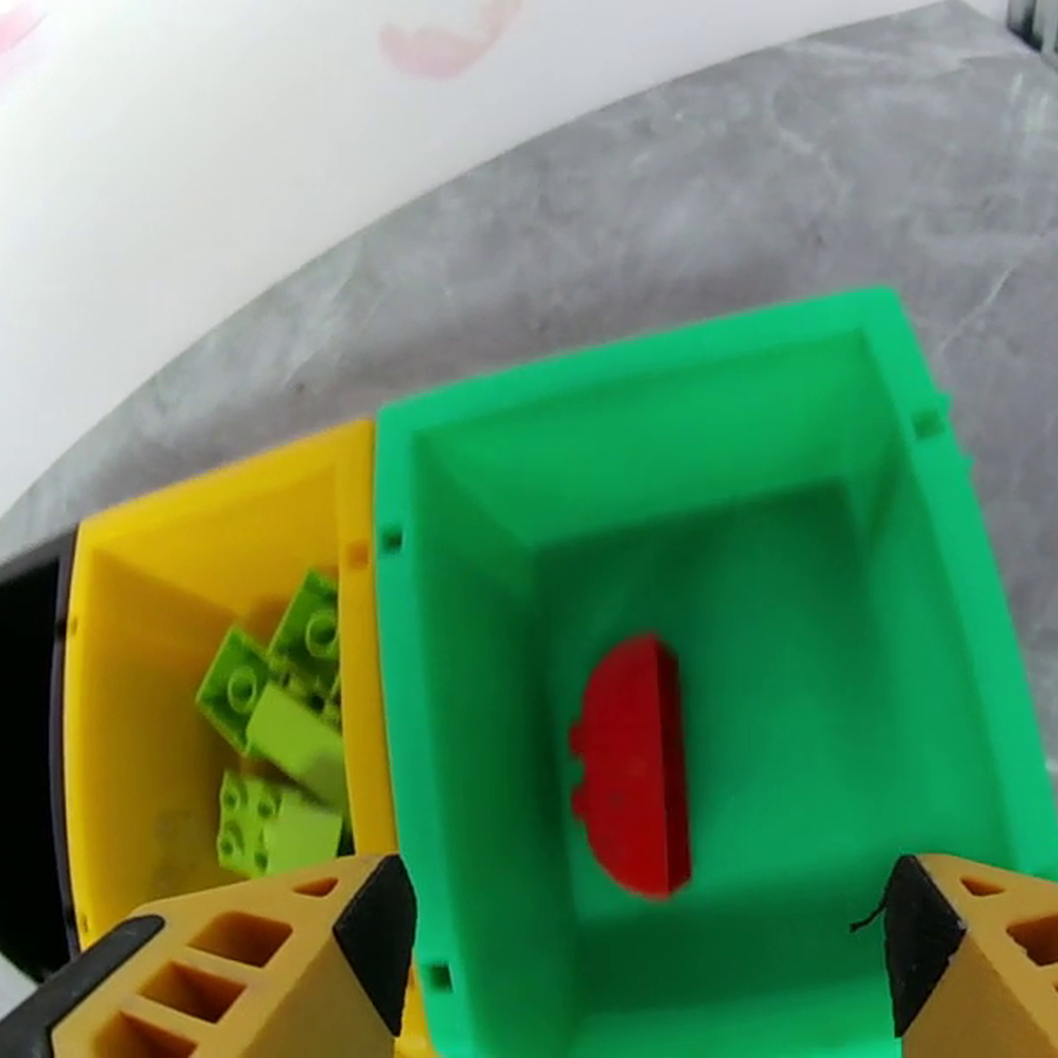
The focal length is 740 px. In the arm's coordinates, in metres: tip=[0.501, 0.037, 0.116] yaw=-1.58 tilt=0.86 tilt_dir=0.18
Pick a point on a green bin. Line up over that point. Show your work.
Green bin: at (623, 361)
Going straight down, the gripper lands at: (733, 849)
Gap right in the picture ≈ -0.011 m
Gap up in the picture ≈ 0.101 m
Picture right, in the arm's axes = (cos(yaw), sin(yaw)) = (cos(-1.58), sin(-1.58)) = (-0.009, -1.000)
Picture up, in the arm's axes = (-sin(yaw), cos(yaw)) = (1.000, -0.009)
Move = gap right · picture right + gap up · picture up = -0.011 · (-0.009, -1.000) + 0.101 · (1.000, -0.009) = (0.101, 0.010) m
Goal = tip + move = (0.501, 0.037) + (0.101, 0.010) = (0.602, 0.047) m
Distance to move = √(0.101² + 0.010²) = 0.101 m
Lined up to begin with (within 0.02 m)? 0.101 ≥ 0.02, so no
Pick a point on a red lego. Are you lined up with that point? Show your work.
Red lego: at (632, 766)
Going straight down, the gripper lands at: (733, 849)
Gap right in the picture ≈ -0.019 m
Gap up in the picture ≈ 0.022 m
Picture right, in the arm's axes = (cos(yaw), sin(yaw)) = (cos(-1.58), sin(-1.58)) = (-0.009, -1.000)
Picture up, in the arm's axes = (-sin(yaw), cos(yaw)) = (1.000, -0.009)
Move = gap right · picture right + gap up · picture up = -0.019 · (-0.009, -1.000) + 0.022 · (1.000, -0.009) = (0.022, 0.019) m
Goal = tip + move = (0.501, 0.037) + (0.022, 0.019) = (0.523, 0.056) m
Distance to move = √(0.022² + 0.019²) = 0.029 m
Lined up (within 0.02 m)? 0.029 ≥ 0.02, so no
